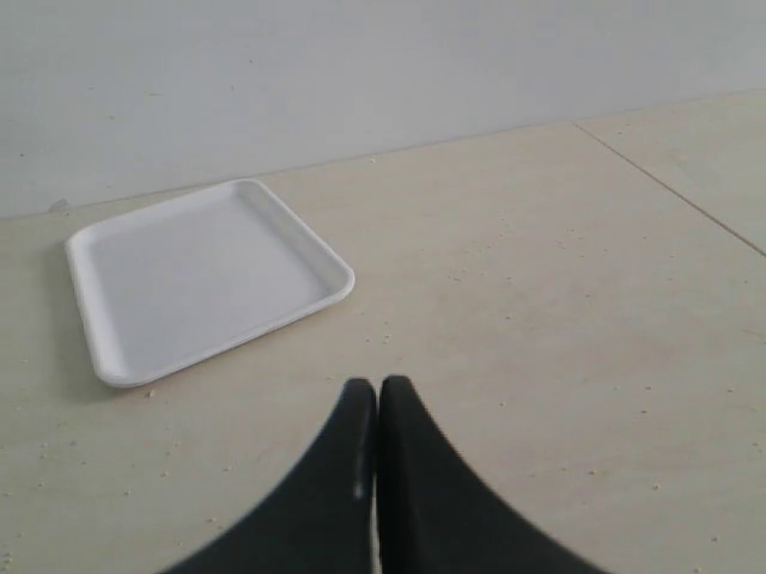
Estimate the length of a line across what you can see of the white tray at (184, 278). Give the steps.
Real span: about 19.7 cm
Edge pixels: (82, 316), (317, 238)
Span in the image = sqrt((317 - 82)^2 + (316 - 238)^2) = 248 px
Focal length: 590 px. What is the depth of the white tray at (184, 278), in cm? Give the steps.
Distance from the camera = focal length * real span / span in the image = 590 * 19.7 / 248 = 46.9 cm
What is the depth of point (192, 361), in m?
0.408
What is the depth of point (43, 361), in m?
0.435
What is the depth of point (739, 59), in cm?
72.8
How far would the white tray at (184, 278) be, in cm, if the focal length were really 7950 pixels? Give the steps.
Distance from the camera = focal length * real span / span in the image = 7950 * 19.7 / 248 = 631.5 cm
